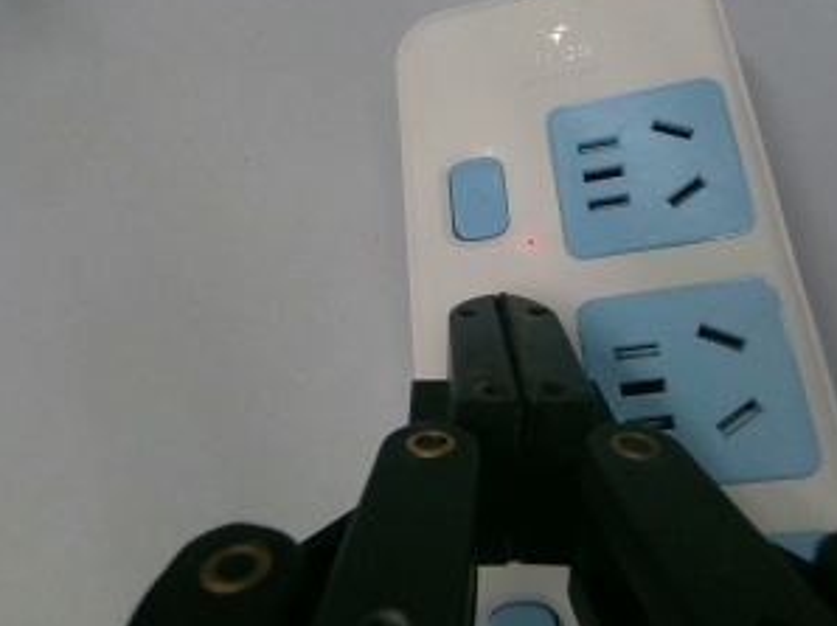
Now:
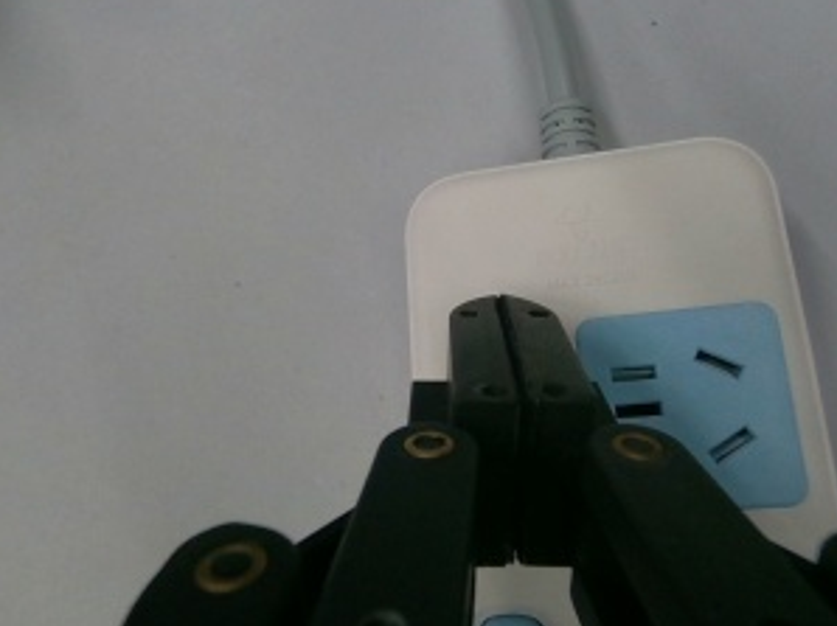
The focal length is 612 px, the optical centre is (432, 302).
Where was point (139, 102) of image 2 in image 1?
[158, 24]
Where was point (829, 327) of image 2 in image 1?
[786, 146]
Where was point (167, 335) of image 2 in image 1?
[181, 213]
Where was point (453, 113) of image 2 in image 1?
[442, 6]
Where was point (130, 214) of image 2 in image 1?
[149, 116]
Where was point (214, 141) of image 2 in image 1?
[227, 49]
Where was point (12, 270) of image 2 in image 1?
[38, 174]
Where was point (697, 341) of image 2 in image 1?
[658, 117]
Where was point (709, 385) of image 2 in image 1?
[670, 151]
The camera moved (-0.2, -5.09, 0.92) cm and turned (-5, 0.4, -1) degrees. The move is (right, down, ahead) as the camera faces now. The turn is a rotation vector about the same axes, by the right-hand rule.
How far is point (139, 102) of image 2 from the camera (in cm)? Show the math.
Match in image 1: (158, 24)
Lens distortion: small
Corrected for the turn = (158, 24) rotated by (5, -0.4, 1) degrees = (146, -49)
Disparity in y = -49 - 102 = -151 px
Pixels from centre = -49 - 302 = -351 px
Depth = (focal length * move down - pixels from centre * move ahead) / disparity = (612 * (-5.09) - (-351) * 0.92) / (-151) = (-3115.08 - (-322.92)) / (-151) = -2792.16 / (-151) = 18.5 cm
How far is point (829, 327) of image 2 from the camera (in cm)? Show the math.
Match in image 1: (786, 146)
Lens distortion: small
Corrected for the turn = (786, 146) rotated by (5, -0.4, 1) degrees = (793, 95)
Disparity in y = 95 - 327 = -232 px
Pixels from centre = 95 - 302 = -207 px
Depth = (focal length * move down - pixels from centre * move ahead) / disparity = (612 * (-5.09) - (-207) * 0.92) / (-232) = (-3115.08 - (-190.44)) / (-232) = -2924.64 / (-232) = 12.6 cm
